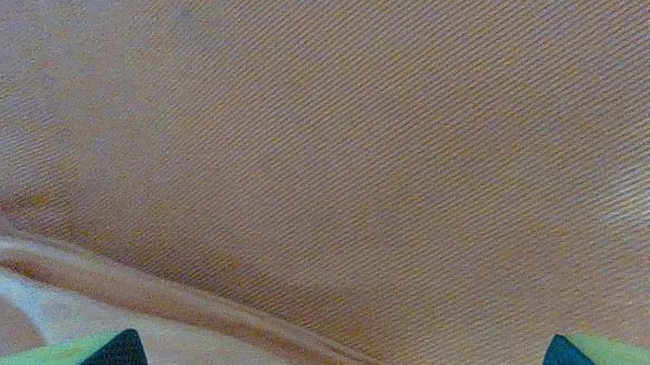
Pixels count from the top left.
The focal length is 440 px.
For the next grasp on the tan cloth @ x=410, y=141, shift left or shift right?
Right

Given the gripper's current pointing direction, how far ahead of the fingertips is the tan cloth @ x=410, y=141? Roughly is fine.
Approx. 4 cm

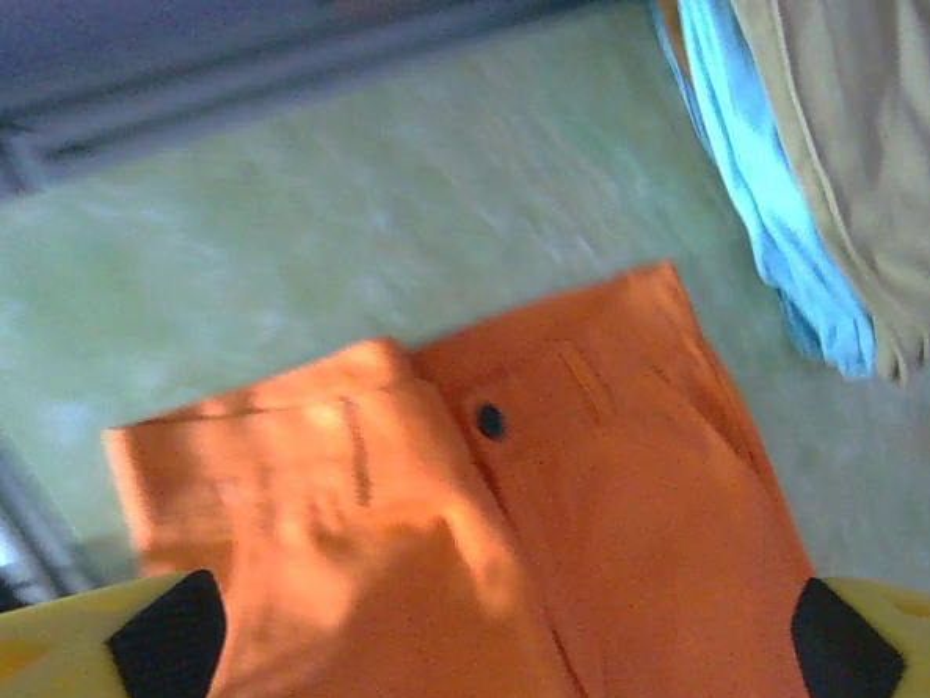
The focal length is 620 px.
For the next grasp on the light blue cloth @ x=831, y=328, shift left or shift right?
Right

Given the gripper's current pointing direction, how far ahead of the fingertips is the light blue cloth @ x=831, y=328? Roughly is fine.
Approx. 33 cm

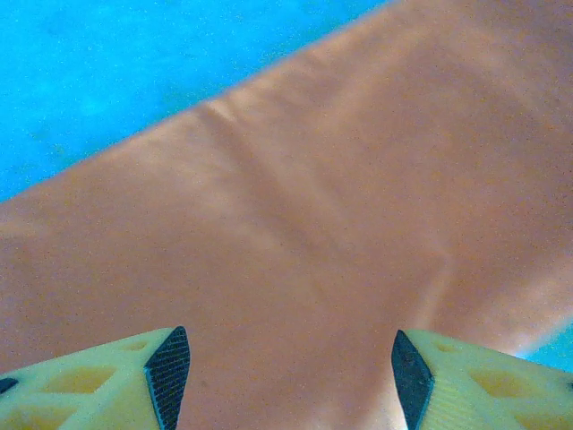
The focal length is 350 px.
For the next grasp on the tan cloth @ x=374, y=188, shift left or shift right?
Right

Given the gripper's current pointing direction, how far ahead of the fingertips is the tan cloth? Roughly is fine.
Approx. 15 cm

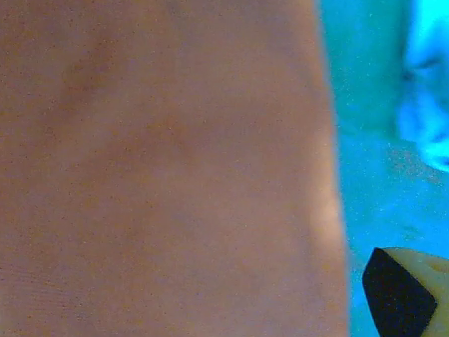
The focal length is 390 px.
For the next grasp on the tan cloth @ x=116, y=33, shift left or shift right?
Left

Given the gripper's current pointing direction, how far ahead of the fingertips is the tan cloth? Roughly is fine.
Approx. 9 cm

